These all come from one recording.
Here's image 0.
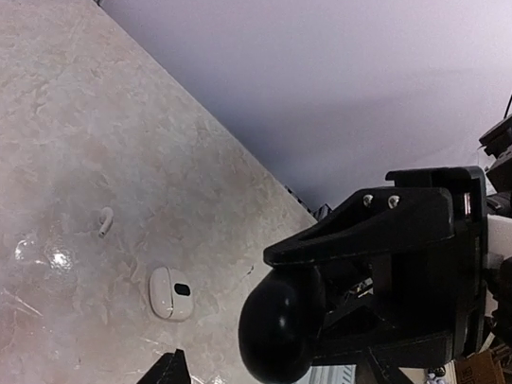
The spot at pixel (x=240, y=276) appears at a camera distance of 16.4 in.
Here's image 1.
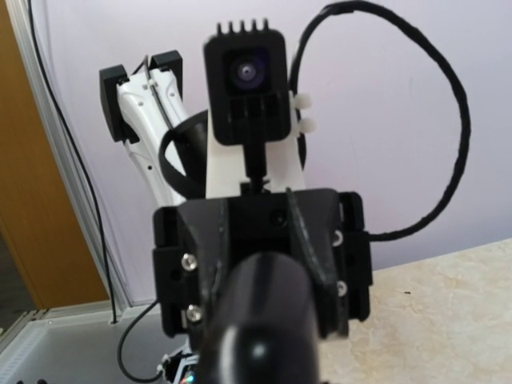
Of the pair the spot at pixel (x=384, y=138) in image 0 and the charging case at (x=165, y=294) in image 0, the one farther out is the spot at pixel (x=384, y=138) in image 0.
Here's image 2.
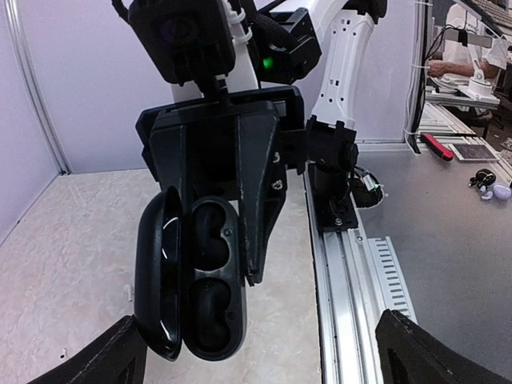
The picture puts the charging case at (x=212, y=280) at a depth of 4.0 in.
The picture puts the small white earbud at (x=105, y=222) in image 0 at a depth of 12.3 in.
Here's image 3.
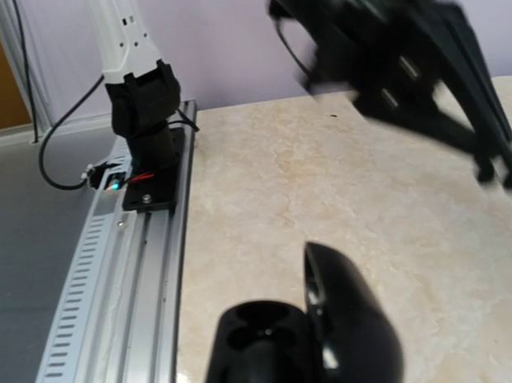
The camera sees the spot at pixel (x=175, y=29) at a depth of 27.4 in.
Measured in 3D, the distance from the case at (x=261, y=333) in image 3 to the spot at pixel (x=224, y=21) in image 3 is 26.8 in.
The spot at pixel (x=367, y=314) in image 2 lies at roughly 12.6 in from the camera.
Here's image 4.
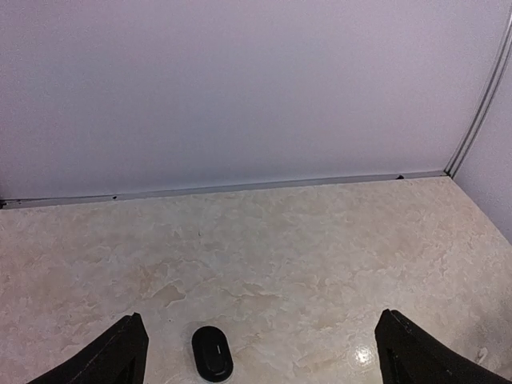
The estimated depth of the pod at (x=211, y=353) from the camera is 10.4 in.
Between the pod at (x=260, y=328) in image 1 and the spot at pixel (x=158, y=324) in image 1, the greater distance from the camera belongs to the spot at pixel (x=158, y=324) in image 1.
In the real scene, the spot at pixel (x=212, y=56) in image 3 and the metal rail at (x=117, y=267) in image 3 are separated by 17.3 in, point to point.
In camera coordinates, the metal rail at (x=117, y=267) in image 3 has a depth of 17.5 in.
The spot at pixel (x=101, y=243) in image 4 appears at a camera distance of 14.8 in.
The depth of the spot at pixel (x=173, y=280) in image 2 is 3.8 in.
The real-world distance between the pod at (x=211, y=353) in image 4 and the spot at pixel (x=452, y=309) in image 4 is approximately 15.0 in.
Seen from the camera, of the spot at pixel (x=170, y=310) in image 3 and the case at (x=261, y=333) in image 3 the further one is the spot at pixel (x=170, y=310) in image 3.
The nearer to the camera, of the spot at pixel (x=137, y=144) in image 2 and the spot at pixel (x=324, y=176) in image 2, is the spot at pixel (x=324, y=176) in image 2.
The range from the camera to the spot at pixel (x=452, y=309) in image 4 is 14.1 in.
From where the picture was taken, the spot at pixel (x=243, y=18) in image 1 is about 24.6 in away.
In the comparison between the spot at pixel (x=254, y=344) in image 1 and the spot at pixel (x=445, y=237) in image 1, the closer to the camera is the spot at pixel (x=254, y=344) in image 1.
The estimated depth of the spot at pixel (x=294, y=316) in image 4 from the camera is 13.3 in.
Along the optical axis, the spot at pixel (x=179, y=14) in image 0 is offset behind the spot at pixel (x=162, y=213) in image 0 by 9.4 in.
